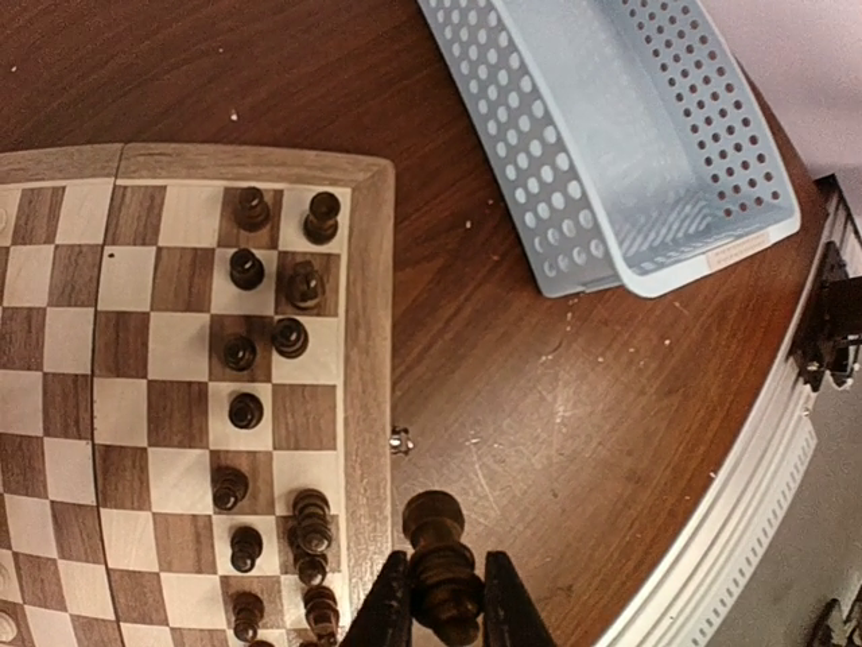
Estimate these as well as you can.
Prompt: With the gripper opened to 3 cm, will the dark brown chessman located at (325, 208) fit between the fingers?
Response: yes

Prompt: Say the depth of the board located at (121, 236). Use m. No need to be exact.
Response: 0.17 m

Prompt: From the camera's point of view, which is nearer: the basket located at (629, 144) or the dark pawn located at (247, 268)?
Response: the dark pawn

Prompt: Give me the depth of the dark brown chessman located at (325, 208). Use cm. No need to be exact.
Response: 18 cm

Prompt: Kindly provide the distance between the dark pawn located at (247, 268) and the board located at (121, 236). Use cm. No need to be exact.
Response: 7 cm

